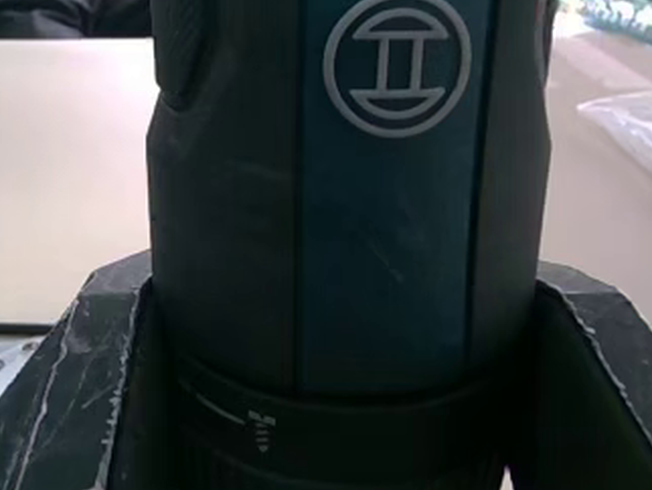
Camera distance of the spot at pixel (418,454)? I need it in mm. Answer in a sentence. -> The distance from the camera to the spot at pixel (418,454) comes out to 78 millimetres.
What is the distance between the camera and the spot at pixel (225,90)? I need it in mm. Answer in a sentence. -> The picture puts the spot at pixel (225,90) at a depth of 64 millimetres.
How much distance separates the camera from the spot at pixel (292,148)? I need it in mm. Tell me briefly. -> The depth of the spot at pixel (292,148) is 65 millimetres.
